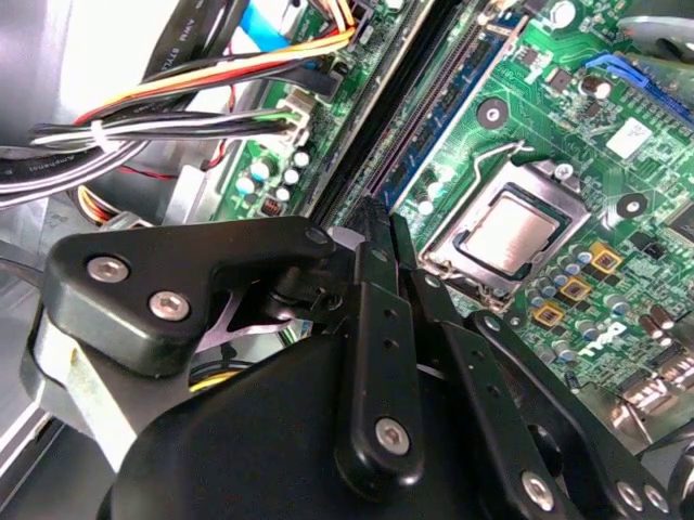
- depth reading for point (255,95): 17.8 cm
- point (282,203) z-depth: 18.6 cm
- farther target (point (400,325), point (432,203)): Point (432,203)
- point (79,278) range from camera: 7.1 cm
